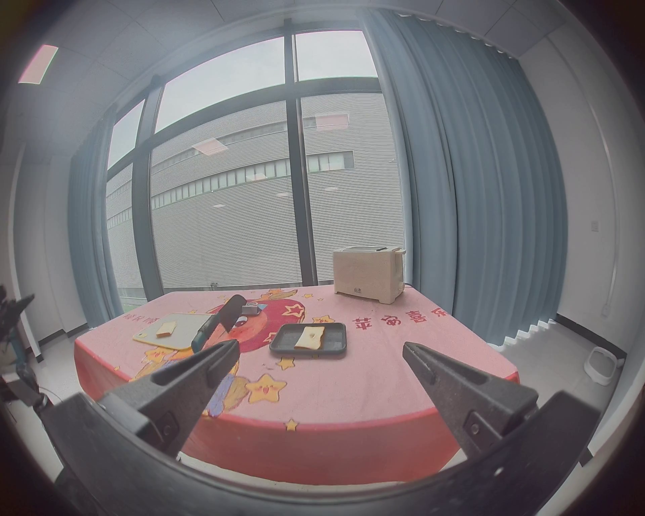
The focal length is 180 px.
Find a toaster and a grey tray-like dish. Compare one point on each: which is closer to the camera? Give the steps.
Toaster: pixel (370, 273), depth ≈ 53.1 cm
Grey tray-like dish: pixel (334, 336), depth ≈ 37.0 cm
Depths: 37.0 < 53.1
Answer: grey tray-like dish
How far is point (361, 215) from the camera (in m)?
1.018
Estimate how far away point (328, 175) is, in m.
0.988
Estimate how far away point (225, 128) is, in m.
0.983
